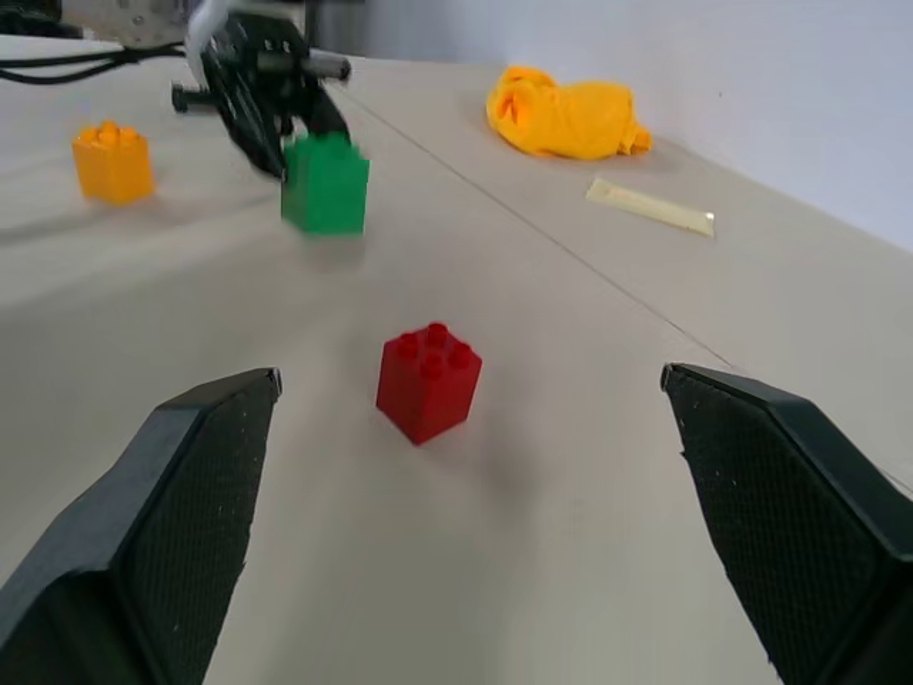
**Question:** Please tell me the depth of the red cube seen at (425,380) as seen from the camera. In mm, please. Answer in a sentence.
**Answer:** The camera is separated from the red cube seen at (425,380) by 230 mm.

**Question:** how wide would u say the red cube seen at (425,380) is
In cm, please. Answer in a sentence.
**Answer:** In reality, the red cube seen at (425,380) is 4.9 cm wide.

